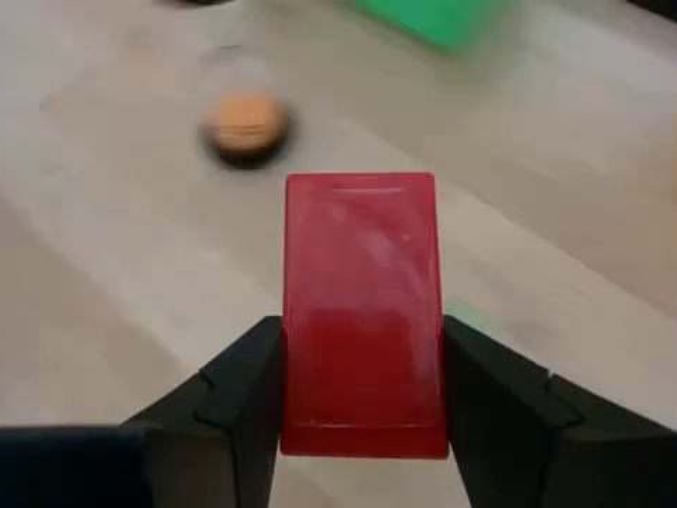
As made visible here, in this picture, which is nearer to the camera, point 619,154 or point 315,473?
point 315,473

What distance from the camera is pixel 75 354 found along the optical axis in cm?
17.8

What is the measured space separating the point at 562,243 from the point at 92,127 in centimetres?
22.8

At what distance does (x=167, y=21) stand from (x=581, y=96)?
0.733ft

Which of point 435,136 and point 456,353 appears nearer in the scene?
point 456,353

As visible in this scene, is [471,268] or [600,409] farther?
[471,268]

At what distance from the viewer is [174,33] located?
248mm

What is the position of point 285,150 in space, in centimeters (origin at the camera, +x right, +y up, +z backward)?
(-2.6, 5.0, -21.7)

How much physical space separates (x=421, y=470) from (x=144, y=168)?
178 mm

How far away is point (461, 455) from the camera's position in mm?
87

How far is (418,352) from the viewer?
0.093 metres

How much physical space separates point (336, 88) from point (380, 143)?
0.132 feet

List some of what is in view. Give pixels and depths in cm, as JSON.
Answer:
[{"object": "red flat rectangle", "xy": [363, 305], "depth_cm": 9.5}]

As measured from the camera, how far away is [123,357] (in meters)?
0.178

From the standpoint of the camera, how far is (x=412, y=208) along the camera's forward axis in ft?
0.338

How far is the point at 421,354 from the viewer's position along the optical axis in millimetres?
93

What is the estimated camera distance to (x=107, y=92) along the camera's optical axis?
0.232m

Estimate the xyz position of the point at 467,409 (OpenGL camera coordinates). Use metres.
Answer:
(0.023, -0.029, -0.084)
